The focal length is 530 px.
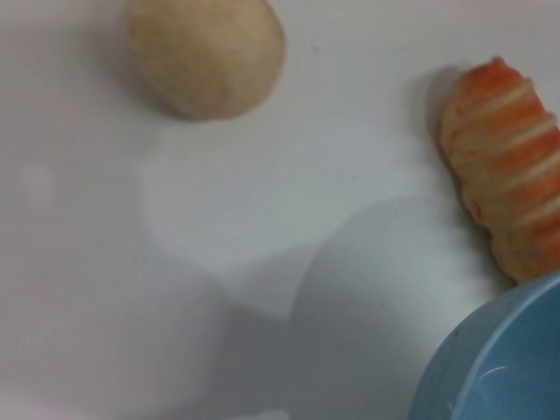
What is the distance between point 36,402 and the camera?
188 millimetres

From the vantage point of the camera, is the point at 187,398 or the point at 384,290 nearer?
the point at 187,398

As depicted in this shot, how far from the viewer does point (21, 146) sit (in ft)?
0.659

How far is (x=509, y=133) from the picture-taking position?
0.847ft

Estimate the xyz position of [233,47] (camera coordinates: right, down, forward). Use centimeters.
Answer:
(-1.5, -5.9, 19.3)

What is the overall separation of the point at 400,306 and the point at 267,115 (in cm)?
11.1

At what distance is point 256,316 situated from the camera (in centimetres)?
22.7

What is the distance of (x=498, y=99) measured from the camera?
0.853 ft

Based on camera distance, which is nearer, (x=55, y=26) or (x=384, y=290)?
(x=55, y=26)

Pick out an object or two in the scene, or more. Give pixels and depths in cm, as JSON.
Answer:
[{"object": "bread", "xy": [508, 165], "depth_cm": 25.9}]

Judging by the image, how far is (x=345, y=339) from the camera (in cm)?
24.2

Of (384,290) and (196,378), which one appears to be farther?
(384,290)

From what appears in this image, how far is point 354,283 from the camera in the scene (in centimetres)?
24.9

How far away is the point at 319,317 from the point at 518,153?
0.406 feet

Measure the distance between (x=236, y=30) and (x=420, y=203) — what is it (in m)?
0.135

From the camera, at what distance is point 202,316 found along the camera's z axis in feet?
0.712

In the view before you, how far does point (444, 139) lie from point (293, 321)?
12.5cm

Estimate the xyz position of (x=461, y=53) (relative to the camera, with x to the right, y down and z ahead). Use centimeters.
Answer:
(10.6, -9.0, 30.5)
